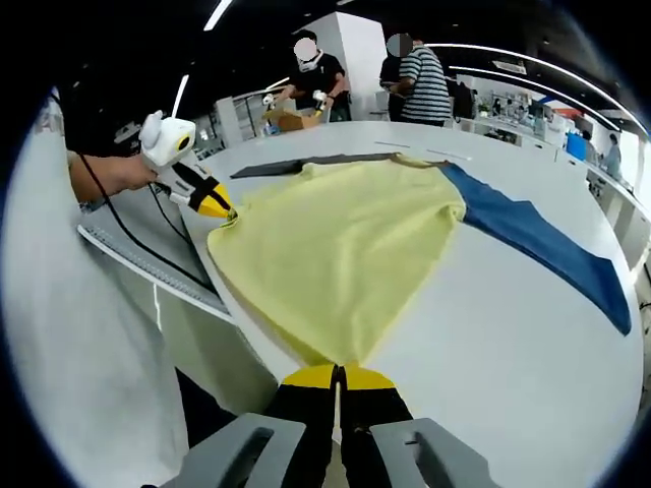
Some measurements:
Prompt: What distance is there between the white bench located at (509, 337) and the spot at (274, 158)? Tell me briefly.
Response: Just about 73.6 centimetres.

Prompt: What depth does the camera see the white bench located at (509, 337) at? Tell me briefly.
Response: Roughly 11.7 centimetres from the viewpoint.

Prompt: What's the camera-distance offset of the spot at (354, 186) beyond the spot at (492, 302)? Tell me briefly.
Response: 18.5 centimetres, approximately.

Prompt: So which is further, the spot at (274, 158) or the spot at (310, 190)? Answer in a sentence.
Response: It's the spot at (274, 158).

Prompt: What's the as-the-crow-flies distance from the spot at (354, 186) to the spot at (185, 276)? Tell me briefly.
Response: 27.3 centimetres or so.

